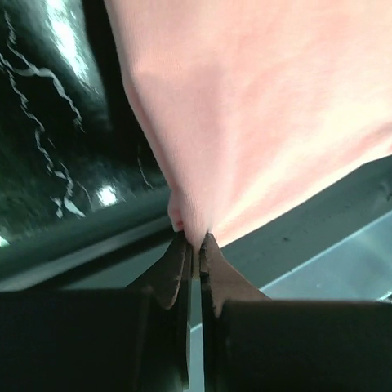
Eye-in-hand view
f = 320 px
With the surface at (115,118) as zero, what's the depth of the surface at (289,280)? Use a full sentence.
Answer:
Measured from the camera, the surface at (289,280) sits behind the surface at (115,118) by 204 mm.
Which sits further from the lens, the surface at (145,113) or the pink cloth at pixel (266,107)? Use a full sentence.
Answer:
For the pink cloth at pixel (266,107) versus the surface at (145,113), the deeper object is the pink cloth at pixel (266,107).
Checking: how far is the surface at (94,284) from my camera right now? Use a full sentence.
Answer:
By my estimate, the surface at (94,284) is 185 mm from the camera.
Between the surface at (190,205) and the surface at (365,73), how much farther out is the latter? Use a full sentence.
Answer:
The difference in camera distance, the surface at (365,73) minus the surface at (190,205), is 44 mm.
